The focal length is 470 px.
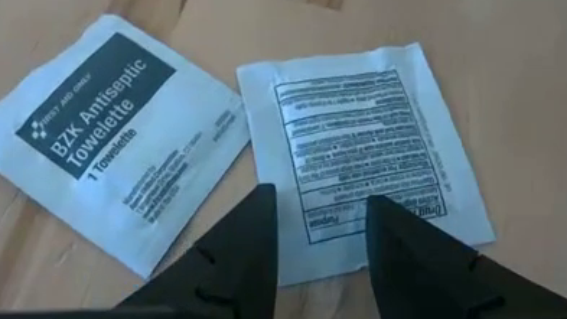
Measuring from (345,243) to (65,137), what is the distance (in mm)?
72

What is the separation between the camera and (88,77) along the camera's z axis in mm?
119

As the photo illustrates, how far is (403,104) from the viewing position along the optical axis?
0.401 feet

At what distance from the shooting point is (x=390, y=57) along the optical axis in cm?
12.8

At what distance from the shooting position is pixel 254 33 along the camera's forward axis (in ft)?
0.421

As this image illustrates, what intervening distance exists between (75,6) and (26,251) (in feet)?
0.221

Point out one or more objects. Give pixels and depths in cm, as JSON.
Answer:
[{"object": "white packet", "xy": [365, 158], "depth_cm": 11.7}]

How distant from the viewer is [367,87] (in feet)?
0.406

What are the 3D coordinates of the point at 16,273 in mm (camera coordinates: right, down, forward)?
(-59, 25, 104)

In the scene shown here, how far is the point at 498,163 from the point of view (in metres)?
0.120

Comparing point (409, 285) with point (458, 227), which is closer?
point (409, 285)

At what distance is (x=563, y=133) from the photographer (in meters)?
0.124

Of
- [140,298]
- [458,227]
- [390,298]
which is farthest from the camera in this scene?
[458,227]

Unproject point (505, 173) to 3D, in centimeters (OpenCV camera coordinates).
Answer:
(5.6, 0.4, 11.9)

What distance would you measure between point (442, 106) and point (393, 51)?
2.0 cm

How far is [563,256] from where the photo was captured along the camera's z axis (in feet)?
0.369

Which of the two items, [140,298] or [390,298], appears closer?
[140,298]
